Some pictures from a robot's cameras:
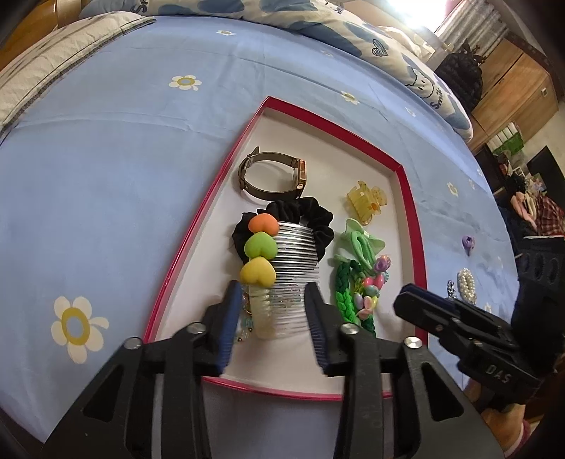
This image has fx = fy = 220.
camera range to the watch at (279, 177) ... 20.7 centimeters
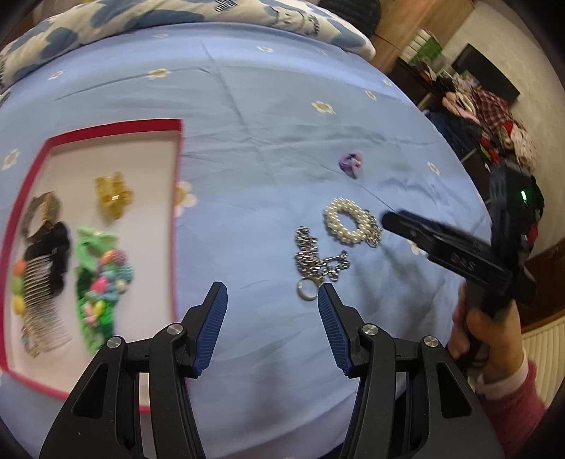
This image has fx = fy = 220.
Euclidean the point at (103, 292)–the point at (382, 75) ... 120.7 centimeters
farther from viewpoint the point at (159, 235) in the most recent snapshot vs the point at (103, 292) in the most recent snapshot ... the point at (159, 235) in the most recent snapshot
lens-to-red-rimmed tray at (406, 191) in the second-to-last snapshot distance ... 24.6 centimeters
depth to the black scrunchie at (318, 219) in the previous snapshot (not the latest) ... 17.5 centimeters
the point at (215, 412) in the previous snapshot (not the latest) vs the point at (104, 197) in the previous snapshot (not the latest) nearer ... the point at (215, 412) in the previous snapshot (not the latest)
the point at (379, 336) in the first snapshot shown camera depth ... 16.2 centimeters
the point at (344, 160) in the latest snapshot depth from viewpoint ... 30.4 centimeters
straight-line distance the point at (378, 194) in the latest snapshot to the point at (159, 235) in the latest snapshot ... 29.5 centimeters
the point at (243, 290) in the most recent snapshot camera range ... 18.0 centimeters
